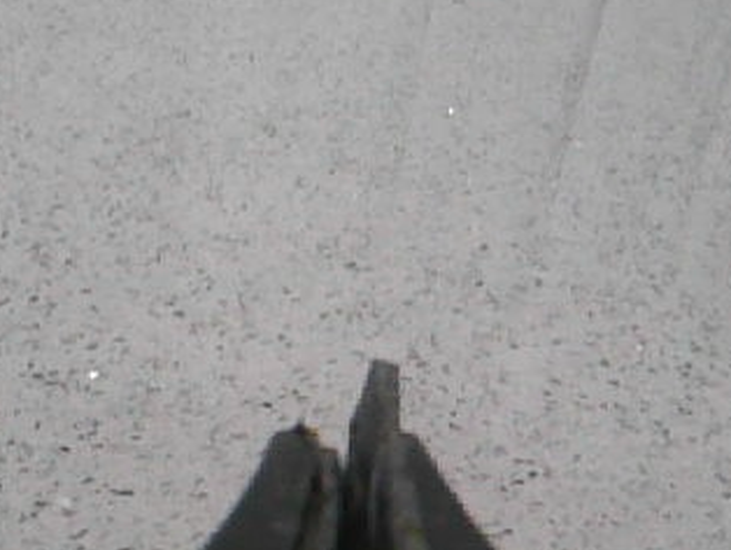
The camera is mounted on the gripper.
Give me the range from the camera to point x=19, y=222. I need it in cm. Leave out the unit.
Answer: 28.9
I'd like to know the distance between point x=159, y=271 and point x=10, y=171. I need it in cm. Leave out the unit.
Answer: 6.4
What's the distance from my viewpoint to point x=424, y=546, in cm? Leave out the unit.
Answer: 9.3
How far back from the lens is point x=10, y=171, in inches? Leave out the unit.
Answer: 12.3
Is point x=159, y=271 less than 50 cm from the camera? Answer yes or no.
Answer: Yes.
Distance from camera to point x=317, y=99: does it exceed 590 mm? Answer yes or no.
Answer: No.
